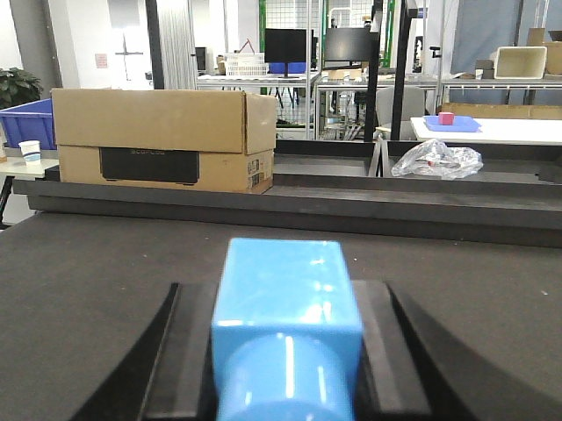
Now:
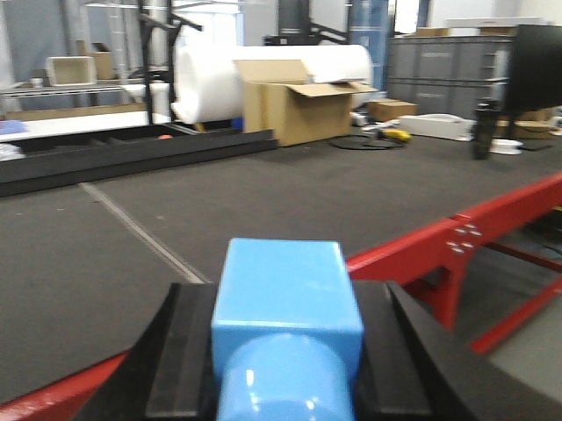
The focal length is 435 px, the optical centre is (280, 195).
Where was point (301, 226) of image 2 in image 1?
[493, 267]
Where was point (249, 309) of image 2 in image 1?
moved
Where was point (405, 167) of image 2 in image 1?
out of view
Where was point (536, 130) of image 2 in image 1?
out of view
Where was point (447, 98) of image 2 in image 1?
out of view
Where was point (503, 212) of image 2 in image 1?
out of view
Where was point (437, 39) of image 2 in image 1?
out of view
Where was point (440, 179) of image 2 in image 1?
out of view
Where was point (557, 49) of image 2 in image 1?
out of view
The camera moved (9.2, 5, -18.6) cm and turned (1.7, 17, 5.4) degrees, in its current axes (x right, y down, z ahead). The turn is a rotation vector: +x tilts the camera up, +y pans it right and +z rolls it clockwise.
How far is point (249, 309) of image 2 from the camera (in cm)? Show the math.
Same point in image 1: it moved, so can't triangulate
Depth by eye ~ 9.0 cm
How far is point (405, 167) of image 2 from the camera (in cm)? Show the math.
Same point in image 1: out of view, so can't triangulate
Depth by eye ~ 146.9 cm
